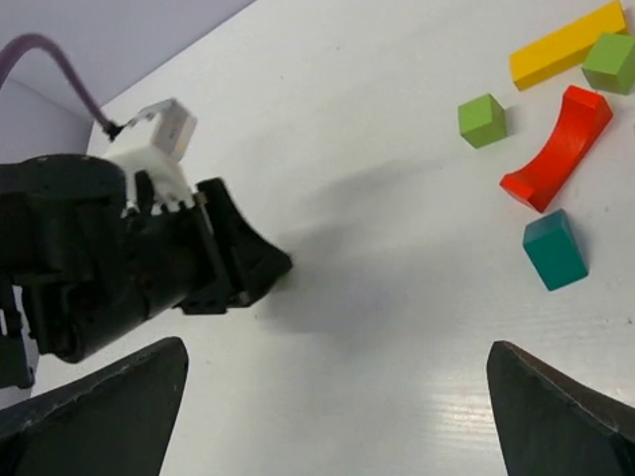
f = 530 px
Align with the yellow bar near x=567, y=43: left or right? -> right
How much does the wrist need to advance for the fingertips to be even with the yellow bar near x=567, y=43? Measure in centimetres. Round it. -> 27
